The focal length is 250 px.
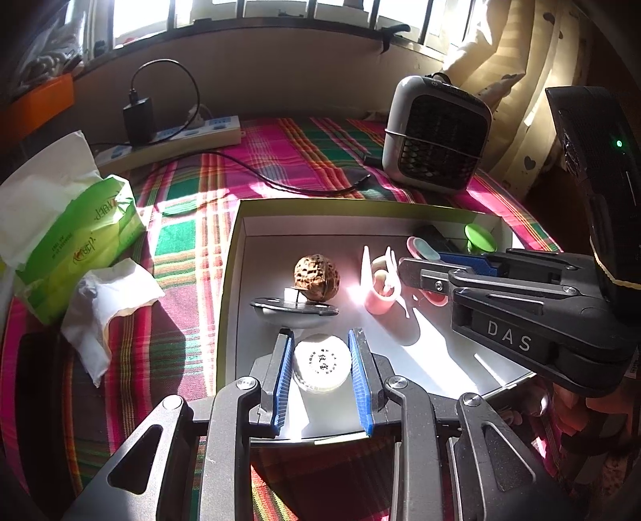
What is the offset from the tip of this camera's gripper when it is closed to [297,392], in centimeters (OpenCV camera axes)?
(-1.2, 2.8, -1.3)

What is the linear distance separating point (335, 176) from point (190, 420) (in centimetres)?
25.7

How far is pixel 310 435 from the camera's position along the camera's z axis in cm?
10.5

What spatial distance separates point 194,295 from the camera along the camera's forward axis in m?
0.148

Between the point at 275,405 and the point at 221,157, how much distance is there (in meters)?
0.293

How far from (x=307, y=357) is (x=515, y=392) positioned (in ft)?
0.517

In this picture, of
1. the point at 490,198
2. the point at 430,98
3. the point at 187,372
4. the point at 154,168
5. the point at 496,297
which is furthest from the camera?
the point at 490,198

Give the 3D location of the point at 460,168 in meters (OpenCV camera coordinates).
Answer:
(0.158, -0.118, 0.229)

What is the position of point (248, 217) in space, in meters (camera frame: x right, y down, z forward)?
(-0.051, -0.039, 0.166)

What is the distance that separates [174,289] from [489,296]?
0.181 metres

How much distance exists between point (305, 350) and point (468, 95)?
11.09 inches

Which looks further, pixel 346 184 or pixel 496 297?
pixel 346 184

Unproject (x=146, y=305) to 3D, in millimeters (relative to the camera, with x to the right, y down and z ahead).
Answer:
(-113, 21, 131)

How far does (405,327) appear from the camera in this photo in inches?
5.88

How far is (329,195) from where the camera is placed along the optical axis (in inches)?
9.10

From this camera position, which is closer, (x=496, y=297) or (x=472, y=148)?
(x=496, y=297)

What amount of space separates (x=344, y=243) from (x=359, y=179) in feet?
0.361

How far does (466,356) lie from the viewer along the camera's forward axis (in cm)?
13.9

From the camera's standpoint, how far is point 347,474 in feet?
0.306

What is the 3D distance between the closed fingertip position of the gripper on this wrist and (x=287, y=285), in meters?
0.045

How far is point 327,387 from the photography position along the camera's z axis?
0.098 metres

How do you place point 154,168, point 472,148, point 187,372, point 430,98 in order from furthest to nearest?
point 154,168, point 472,148, point 430,98, point 187,372

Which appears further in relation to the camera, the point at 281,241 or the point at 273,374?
the point at 281,241

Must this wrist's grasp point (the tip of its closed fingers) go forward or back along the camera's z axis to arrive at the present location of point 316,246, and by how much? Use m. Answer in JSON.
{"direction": "forward", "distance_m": 0.052}

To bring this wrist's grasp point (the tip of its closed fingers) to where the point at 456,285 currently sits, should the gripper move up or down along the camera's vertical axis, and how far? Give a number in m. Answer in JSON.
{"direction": "up", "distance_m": 0.029}

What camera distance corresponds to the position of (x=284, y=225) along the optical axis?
17.7 centimetres

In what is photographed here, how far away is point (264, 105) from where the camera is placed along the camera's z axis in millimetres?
405
